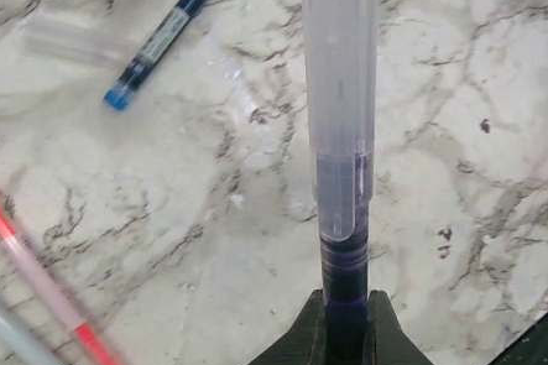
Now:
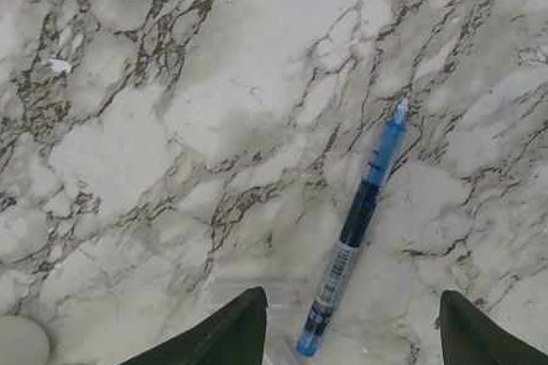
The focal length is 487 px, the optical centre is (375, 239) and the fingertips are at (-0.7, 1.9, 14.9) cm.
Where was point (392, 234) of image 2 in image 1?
[226, 31]
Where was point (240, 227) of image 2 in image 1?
out of view
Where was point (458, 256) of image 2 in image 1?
[275, 64]
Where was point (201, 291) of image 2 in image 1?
[13, 28]
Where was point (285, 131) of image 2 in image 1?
out of view
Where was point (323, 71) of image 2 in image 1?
out of view
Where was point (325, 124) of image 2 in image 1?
out of view
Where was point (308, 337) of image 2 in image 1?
[122, 87]
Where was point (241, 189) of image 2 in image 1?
out of view
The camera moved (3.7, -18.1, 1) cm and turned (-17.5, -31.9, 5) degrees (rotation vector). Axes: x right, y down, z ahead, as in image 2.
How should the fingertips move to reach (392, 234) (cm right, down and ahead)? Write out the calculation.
In image 1: (226, 31)
Lens distortion: small
Corrected for the turn = (226, 31) rotated by (17.5, 31.9, -5) degrees = (476, -168)
Shift in y = -168 − 234 = -402 px
Pixels from centre = -168 − 239 = -407 px
Depth = (focal length × move down − pixels from centre × move ahead) ÷ shift = (487 × (-18.1) − (-407) × 1) ÷ (-402) = (-8814.7 − (-407)) ÷ (-402) = -8407.7 ÷ (-402) = 20.9 cm
Right of the camera = (x − centre x) × depth ÷ focal length = (392 − 375) × 20.9 ÷ 487 = 0.7 cm
Down from the camera = (y − centre y) × depth ÷ focal length = (234 − 239) × 20.9 ÷ 487 = -0.2 cm
From the fingertips = (right, down, depth) − fingertips = (0.7, -0.2, 20.9) − (-0.7, 1.9, 14.9) = (1.4, -2.1, 6.0) cm
Between the fingers? no
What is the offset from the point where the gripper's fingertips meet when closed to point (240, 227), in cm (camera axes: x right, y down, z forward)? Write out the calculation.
In image 1: out of view, so can't triangulate
Depth ≈ 21.4 cm
Right of the camera = (x − centre x) × depth ÷ focal length = (240 − 375) × 21.4 ÷ 487 = -5.9 cm
Down from the camera = (y − centre y) × depth ÷ focal length = (227 − 239) × 21.4 ÷ 487 = -0.5 cm
From the fingertips = (right, down, depth) − fingertips = (-5.9, -0.5, 21.4) − (-0.7, 1.9, 14.9) = (-5.2, -2.4, 6.5) cm
Between the fingers? no
